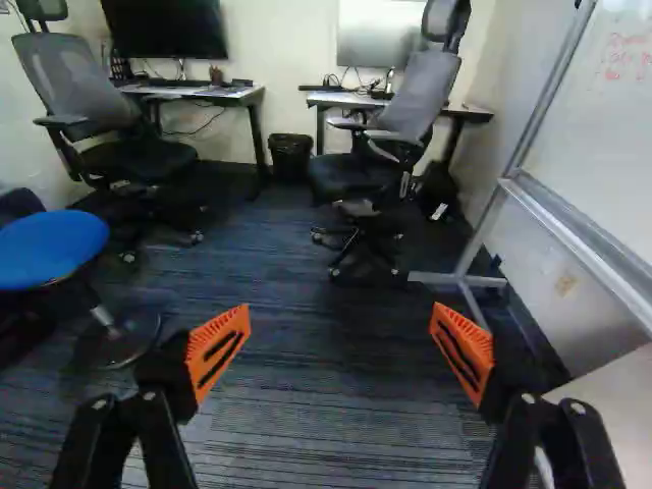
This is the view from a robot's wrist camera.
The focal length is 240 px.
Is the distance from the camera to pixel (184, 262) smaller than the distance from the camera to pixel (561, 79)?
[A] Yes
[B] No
B
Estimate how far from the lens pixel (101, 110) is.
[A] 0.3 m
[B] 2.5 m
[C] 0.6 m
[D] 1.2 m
D
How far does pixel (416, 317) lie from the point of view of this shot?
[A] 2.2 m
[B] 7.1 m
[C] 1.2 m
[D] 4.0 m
C
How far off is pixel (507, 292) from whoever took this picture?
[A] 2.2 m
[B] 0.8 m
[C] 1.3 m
C
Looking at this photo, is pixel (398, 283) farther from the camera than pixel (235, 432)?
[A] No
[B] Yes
B
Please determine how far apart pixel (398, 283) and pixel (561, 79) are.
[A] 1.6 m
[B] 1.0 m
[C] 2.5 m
B
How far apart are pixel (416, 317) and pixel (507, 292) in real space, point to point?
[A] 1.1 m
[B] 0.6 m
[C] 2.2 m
B
